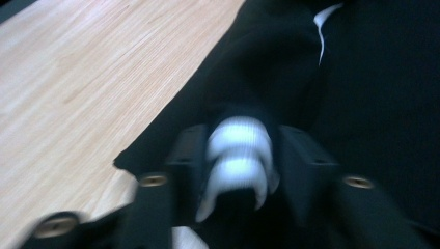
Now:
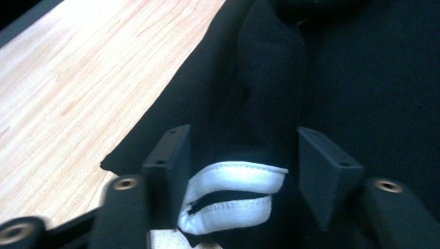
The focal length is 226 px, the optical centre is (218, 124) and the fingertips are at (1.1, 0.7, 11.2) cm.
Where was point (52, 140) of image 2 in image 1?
[53, 130]
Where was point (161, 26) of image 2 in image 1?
[175, 14]
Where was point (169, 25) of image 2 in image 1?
[184, 14]
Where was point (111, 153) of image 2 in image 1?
[125, 150]
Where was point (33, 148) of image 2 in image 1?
[31, 138]
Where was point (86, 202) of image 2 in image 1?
[93, 202]
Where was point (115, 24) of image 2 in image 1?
[124, 9]
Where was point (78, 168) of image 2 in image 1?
[82, 163]
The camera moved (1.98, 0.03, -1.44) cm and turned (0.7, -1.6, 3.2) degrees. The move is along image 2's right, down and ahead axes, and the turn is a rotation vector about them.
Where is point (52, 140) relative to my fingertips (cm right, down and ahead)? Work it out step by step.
Match in image 1: (53, 130)
Lens distortion: small
Without the rotation = (53, 130) rotated by (-0.7, 1.6, -3.2) degrees = (63, 141)
Disparity in x = 63 - 52 = 11 px
Pixels from centre = 63 - 218 = -155 px
Depth = (focal length * move right - pixels from centre * move ahead) / disparity = (226 * 1.98 - (-155) * (-1.44)) / 11 = (447.48 - 223.2) / 11 = 224.28 / 11 = 20.4 cm
Right of the camera ≈ -15.2 cm
Down from the camera ≈ 1.5 cm
Offset = (right, down, depth) - fingertips = (-15.2, 1.5, 20.4) - (1.1, 0.7, 11.2) = (-16.3, 0.8, 9.2) cm
Would the fingertips close on that exact spot? no
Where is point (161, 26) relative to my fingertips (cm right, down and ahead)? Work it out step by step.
Match in image 1: (175, 14)
Lens distortion: small
Without the rotation = (175, 14) rotated by (-0.7, 1.6, -3.2) degrees = (176, 20)
Disparity in x = 176 - 161 = 15 px
Pixels from centre = 176 - 218 = -42 px
Depth = (focal length * move right - pixels from centre * move ahead) / disparity = (226 * 1.98 - (-42) * (-1.44)) / 15 = (447.48 - 60.48) / 15 = 387 / 15 = 25.8 cm
Right of the camera = (x - centre x) * depth / focal length = (161 - 218) * 25.8 / 226 = -6.5 cm
Down from the camera = (y - centre y) * depth / focal length = (26 - 124) * 25.8 / 226 = -11.2 cm
Offset = (right, down, depth) - fingertips = (-6.5, -11.2, 25.8) - (1.1, 0.7, 11.2) = (-7.6, -11.9, 14.6) cm
Would the fingertips close on that exact spot? no
